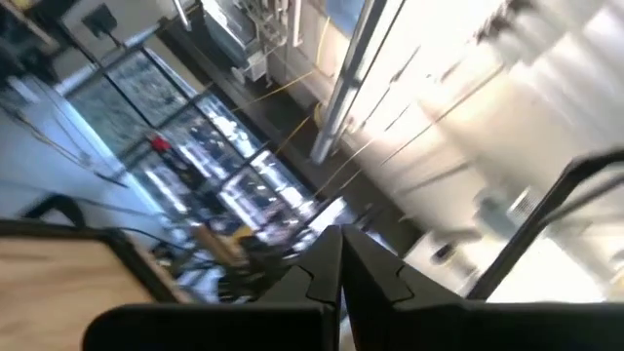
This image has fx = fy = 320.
Compare the depth of the spot at pixel column 84, row 19 and the spot at pixel column 98, row 81. Which is farther?
1: the spot at pixel column 84, row 19 2: the spot at pixel column 98, row 81

2

Looking at this photo, what's the depth of the spot at pixel column 183, row 257?
1: 1.9 meters 2: 3.0 meters 3: 4.8 meters

1

Quick one: depth of the spot at pixel column 31, row 39?
1: 3.1 meters 2: 1.4 meters

1

What's the 3D distance the spot at pixel column 98, row 81 to the spot at pixel column 434, row 115?
1: 11.3 meters 2: 4.7 meters 3: 17.6 meters 4: 7.3 meters

2

The spot at pixel column 73, row 70 to the spot at pixel column 84, row 19, how far?
1: 0.8 meters 2: 0.5 meters

1

From the camera's point of view, which is nearer: the spot at pixel column 434, row 115 or the spot at pixel column 43, row 75?
1: the spot at pixel column 434, row 115 2: the spot at pixel column 43, row 75

1

